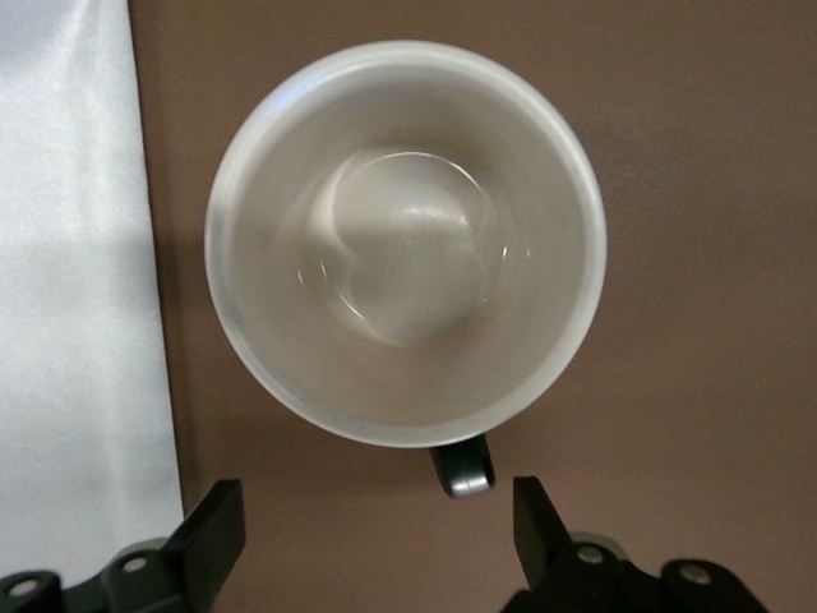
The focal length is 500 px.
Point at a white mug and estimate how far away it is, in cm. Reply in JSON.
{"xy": [406, 239], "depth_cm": 19.3}
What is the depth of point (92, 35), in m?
0.190
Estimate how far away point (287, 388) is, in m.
0.149
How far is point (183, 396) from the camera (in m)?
0.209
